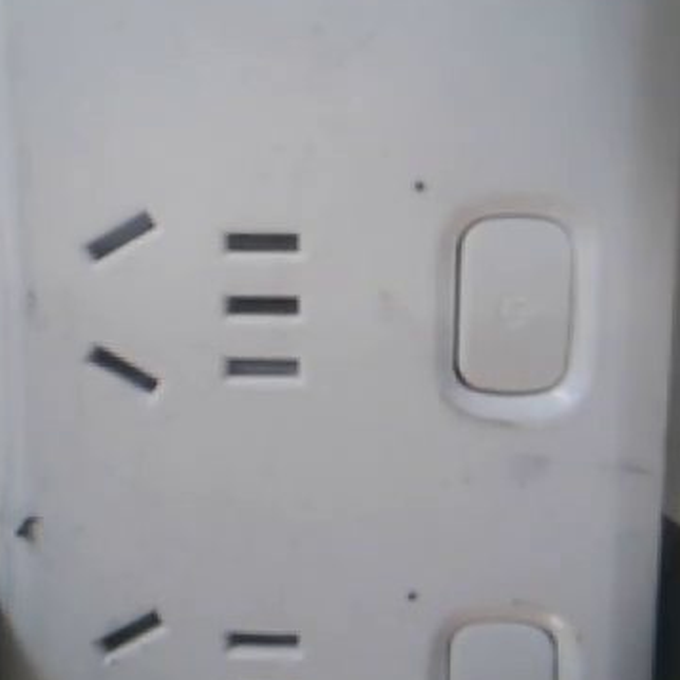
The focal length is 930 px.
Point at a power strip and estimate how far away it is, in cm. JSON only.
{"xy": [340, 289], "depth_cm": 7.6}
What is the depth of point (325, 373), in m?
0.077
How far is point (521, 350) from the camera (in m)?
0.076
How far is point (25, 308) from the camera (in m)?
0.082
